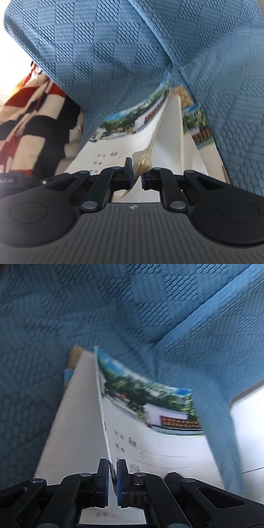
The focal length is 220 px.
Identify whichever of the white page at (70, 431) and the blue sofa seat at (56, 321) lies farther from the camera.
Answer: the blue sofa seat
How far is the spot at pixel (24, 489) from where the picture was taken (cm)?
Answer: about 7.8 centimetres
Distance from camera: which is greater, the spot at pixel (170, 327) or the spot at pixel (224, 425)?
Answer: the spot at pixel (224, 425)
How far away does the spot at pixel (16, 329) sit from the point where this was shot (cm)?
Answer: about 28.5 centimetres
